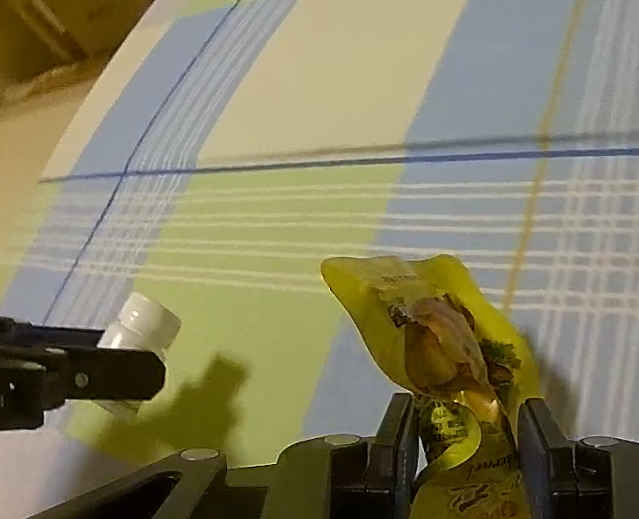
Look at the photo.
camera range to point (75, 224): 43.8 cm
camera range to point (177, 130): 43.2 cm
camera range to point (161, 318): 25.7 cm
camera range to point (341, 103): 35.9 cm
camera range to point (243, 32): 46.8 cm
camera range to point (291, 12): 44.9 cm
